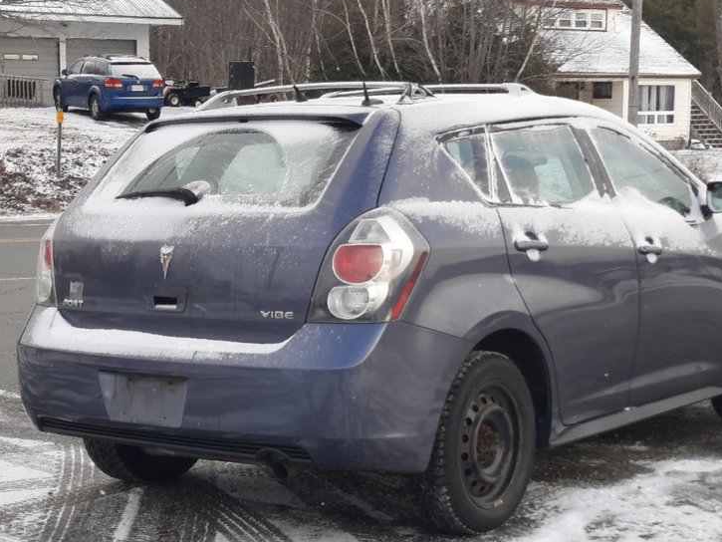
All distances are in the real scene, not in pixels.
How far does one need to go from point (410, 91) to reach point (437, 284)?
1025mm

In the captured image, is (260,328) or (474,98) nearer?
(260,328)

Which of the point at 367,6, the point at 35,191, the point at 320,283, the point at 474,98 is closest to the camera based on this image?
the point at 320,283

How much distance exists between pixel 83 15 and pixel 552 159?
4317 cm

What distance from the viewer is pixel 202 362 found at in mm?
4826

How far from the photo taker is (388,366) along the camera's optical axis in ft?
15.3

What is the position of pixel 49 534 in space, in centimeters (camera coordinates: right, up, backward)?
(-114, -97, -513)

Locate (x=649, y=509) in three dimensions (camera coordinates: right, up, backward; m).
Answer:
(1.13, -0.93, -5.43)

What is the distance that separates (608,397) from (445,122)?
1.39 meters

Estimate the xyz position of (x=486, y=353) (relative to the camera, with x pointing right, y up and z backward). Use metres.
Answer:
(0.46, -0.30, -5.05)

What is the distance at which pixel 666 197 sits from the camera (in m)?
6.45

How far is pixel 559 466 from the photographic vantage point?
20.3 ft

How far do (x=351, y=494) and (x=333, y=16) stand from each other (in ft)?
108

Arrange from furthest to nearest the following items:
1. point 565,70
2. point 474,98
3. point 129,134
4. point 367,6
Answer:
point 565,70, point 367,6, point 129,134, point 474,98

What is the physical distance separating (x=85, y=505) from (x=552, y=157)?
236 centimetres

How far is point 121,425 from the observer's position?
198 inches

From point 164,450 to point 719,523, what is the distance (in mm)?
2093

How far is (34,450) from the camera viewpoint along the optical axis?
21.2ft

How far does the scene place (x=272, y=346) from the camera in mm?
4770

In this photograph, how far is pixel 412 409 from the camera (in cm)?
474

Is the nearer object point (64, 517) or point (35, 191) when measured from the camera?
point (64, 517)

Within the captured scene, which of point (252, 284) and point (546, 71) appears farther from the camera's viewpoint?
point (546, 71)

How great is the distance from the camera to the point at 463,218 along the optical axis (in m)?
5.08
